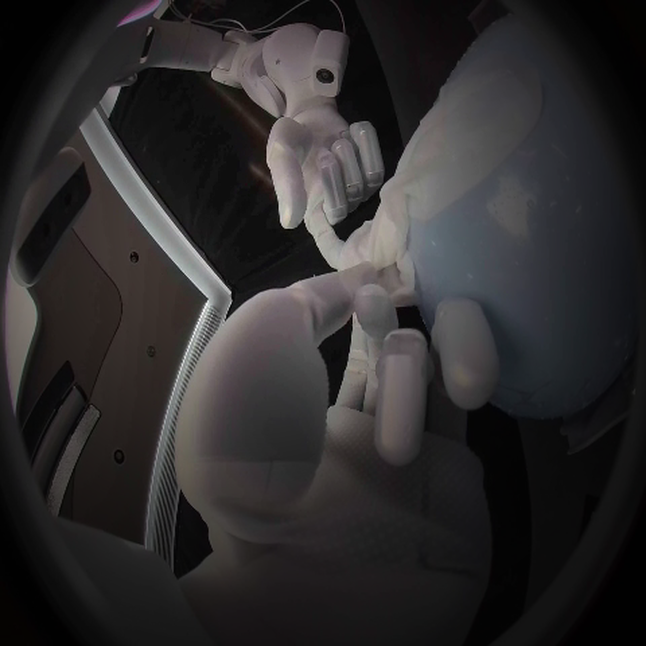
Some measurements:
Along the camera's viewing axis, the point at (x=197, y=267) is 1153 millimetres out.
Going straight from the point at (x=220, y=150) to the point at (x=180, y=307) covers 847 millimetres.
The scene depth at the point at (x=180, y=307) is 1030 millimetres.
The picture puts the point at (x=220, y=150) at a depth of 725 millimetres.
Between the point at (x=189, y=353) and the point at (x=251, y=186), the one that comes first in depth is the point at (x=251, y=186).
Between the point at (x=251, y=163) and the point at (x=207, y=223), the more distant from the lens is the point at (x=207, y=223).
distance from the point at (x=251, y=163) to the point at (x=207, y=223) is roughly 493 millimetres
